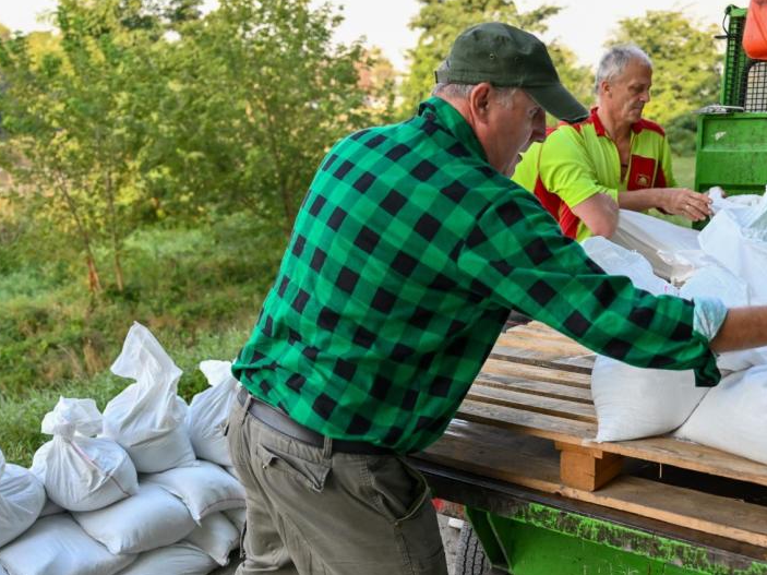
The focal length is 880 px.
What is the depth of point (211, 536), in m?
3.881
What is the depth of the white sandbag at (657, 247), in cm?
311.7
